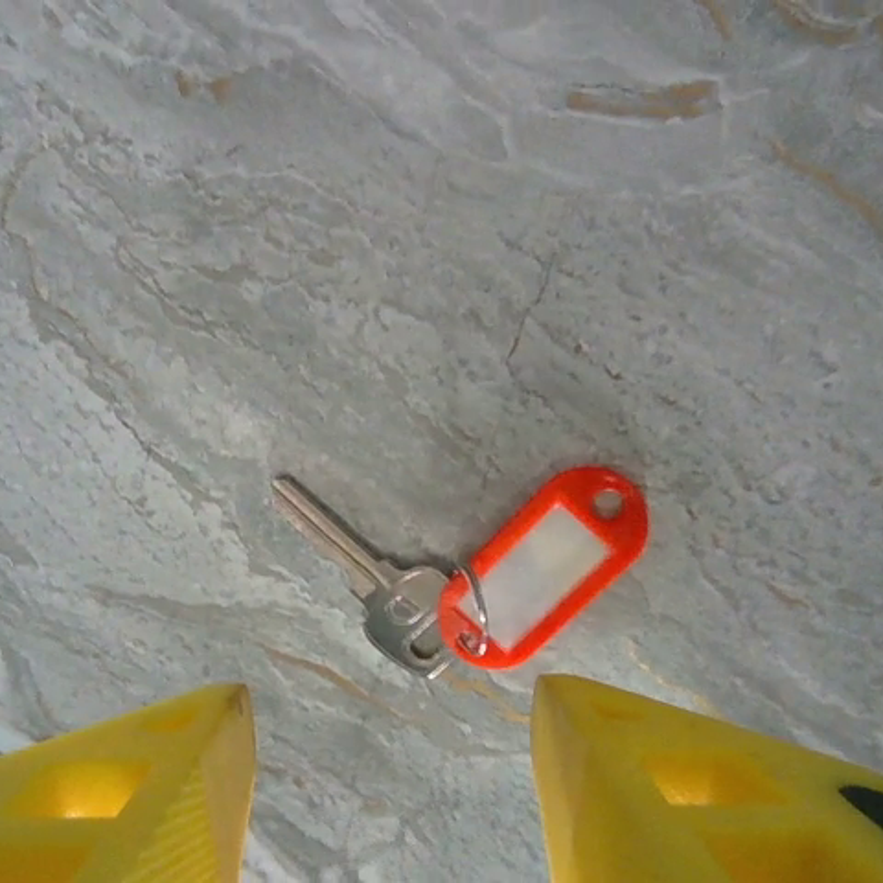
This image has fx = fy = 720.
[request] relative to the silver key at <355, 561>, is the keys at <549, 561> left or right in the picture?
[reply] right
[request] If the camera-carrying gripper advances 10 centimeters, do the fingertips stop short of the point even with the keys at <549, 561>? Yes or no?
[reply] no
